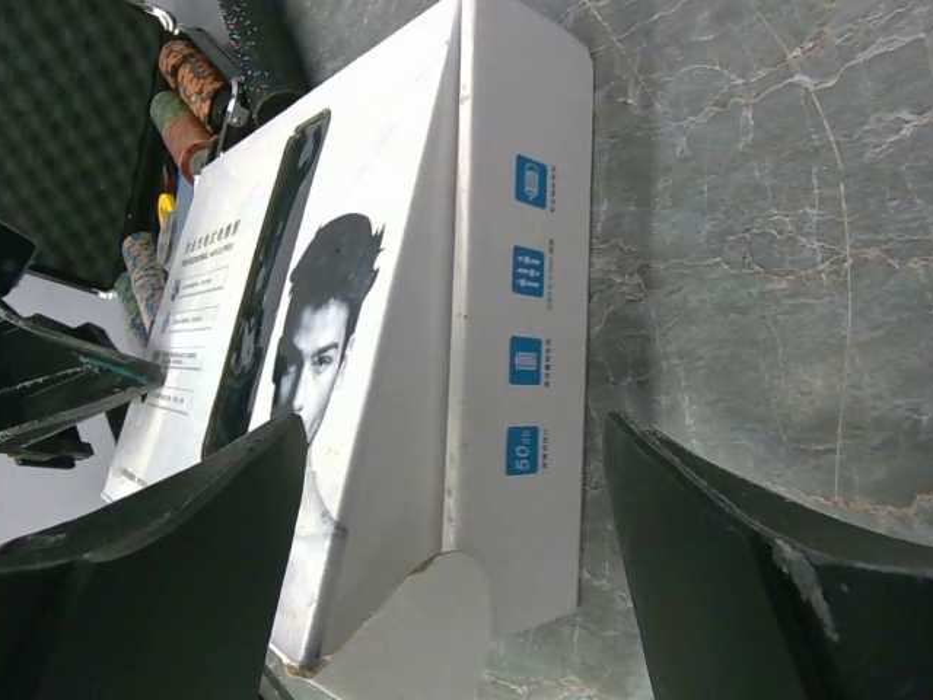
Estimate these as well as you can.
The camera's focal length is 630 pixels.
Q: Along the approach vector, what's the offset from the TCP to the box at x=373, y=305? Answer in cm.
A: around 4.7cm
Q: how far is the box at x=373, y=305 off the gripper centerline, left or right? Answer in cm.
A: left: 2.4cm
